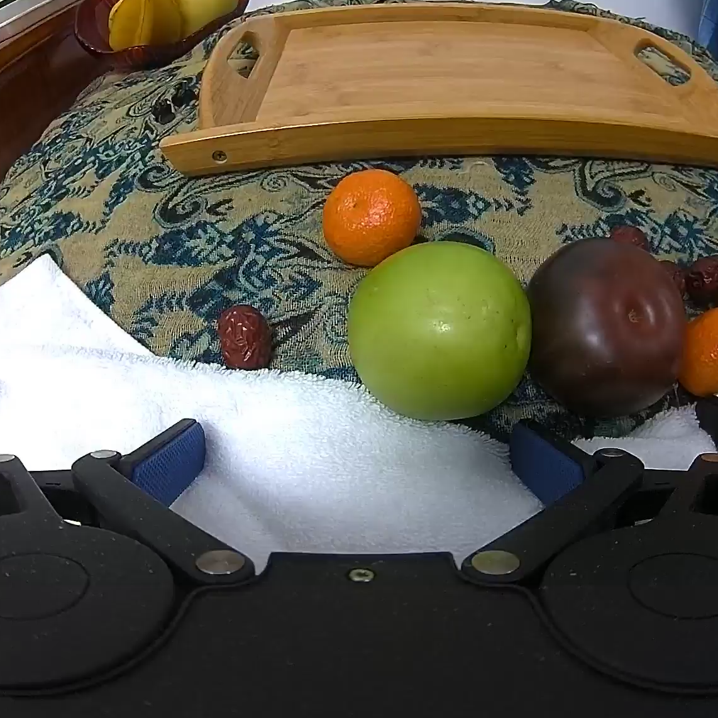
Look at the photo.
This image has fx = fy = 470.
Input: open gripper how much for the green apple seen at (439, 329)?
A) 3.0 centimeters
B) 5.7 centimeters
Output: B)
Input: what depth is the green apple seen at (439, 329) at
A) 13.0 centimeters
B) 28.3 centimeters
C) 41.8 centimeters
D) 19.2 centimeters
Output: A)
